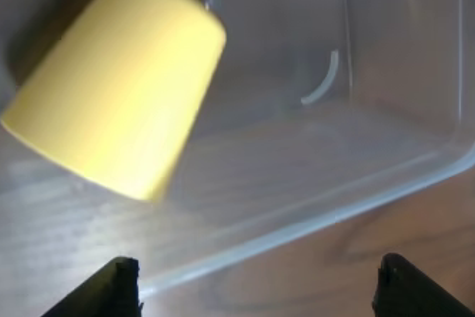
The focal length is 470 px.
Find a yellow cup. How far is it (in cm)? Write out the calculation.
Position in the image: (103, 109)
Opposite edges: (63, 38), (192, 125)
Apparent size = √((192 − 63)² + (125 − 38)²) = 156 px
Real size ≈ 6.3 cm
Depth = focal length × real size ÷ apparent size = 470 × 6.3 ÷ 156 = 19.0 cm
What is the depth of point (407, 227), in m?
0.35
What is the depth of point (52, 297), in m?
0.26
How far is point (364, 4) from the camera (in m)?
0.29
